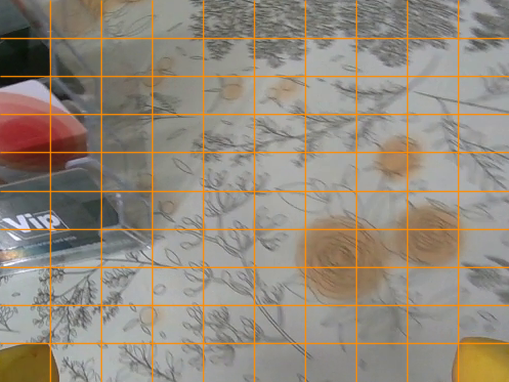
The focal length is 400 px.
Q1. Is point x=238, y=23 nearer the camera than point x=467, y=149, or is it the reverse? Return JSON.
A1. {"answer": "point x=467, y=149"}

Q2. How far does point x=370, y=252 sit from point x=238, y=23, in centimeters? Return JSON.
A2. {"answer_cm": 14.3}

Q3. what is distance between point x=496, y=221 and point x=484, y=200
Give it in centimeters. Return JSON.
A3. {"answer_cm": 1.1}

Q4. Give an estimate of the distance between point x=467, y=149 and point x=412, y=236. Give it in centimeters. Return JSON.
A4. {"answer_cm": 4.9}

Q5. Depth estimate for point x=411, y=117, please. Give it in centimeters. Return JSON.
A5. {"answer_cm": 19.6}

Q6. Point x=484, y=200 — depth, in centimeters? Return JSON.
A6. {"answer_cm": 18.0}

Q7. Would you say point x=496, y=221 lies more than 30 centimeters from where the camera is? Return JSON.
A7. {"answer": false}

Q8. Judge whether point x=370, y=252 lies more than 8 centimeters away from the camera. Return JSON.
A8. {"answer": true}

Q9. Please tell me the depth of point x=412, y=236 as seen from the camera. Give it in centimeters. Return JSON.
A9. {"answer_cm": 18.2}

